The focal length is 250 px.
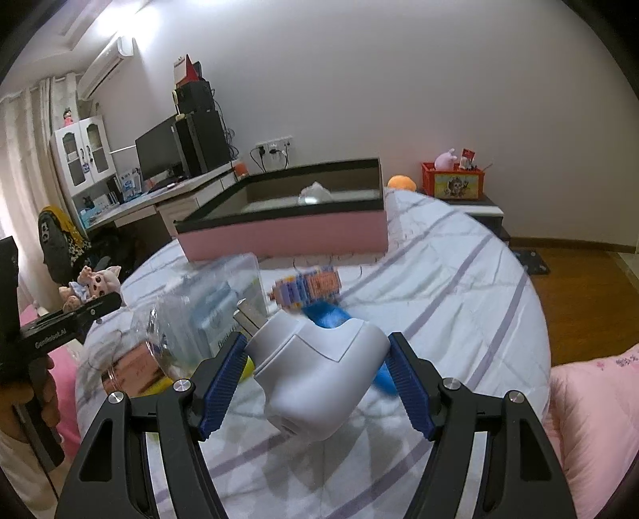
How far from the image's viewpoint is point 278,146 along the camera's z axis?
4.355ft

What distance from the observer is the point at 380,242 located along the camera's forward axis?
0.248 m

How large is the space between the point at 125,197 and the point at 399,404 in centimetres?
255.9

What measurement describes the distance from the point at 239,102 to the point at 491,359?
164.2 cm

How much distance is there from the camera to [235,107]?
121.7 cm

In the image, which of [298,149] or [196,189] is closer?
[196,189]

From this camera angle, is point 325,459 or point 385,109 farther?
point 385,109

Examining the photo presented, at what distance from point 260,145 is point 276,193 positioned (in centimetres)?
110.3

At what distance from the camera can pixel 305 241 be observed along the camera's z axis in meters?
0.269

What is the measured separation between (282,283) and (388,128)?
1.323 meters

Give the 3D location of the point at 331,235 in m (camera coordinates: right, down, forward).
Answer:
(0.018, -0.040, 0.257)

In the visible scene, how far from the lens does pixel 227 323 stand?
0.149 metres

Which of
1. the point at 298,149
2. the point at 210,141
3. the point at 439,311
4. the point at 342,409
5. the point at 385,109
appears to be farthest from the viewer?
the point at 298,149

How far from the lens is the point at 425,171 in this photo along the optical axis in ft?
3.550

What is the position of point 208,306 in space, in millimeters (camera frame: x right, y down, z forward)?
(-65, 20, 140)

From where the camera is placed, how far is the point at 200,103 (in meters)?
1.039

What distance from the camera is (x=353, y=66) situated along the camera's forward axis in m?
0.959

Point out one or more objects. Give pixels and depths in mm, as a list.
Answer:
- plug adapter (319, 371): 84 mm
- block toy (307, 286): 176 mm
